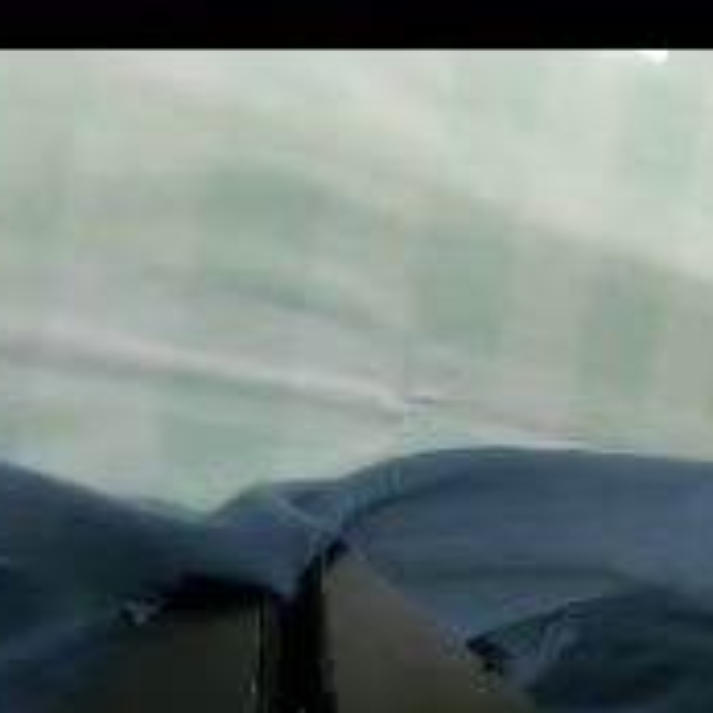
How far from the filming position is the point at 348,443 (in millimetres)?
316

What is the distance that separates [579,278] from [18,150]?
0.668ft

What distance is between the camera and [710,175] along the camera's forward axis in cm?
40.4

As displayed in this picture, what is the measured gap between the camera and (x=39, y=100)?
0.262 m

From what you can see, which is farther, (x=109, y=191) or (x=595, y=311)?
(x=595, y=311)

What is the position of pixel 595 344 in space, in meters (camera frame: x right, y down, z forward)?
(0.089, -0.004, 0.374)

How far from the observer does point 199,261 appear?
0.943 feet

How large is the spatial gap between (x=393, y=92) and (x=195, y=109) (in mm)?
70

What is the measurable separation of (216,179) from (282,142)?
2.5cm

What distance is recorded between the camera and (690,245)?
1.310 feet

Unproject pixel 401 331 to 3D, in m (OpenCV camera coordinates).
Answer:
(0.015, -0.008, 0.326)

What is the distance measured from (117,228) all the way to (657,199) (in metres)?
0.216

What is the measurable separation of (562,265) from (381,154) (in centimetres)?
8.6

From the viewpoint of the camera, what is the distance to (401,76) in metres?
0.324

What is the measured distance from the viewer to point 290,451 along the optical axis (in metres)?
0.305

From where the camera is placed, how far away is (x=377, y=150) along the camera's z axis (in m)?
0.319

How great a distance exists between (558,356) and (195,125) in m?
0.158

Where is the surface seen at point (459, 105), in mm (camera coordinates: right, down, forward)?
(34, -84, 337)

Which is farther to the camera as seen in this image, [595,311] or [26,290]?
[595,311]

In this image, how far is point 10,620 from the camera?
0.821 feet
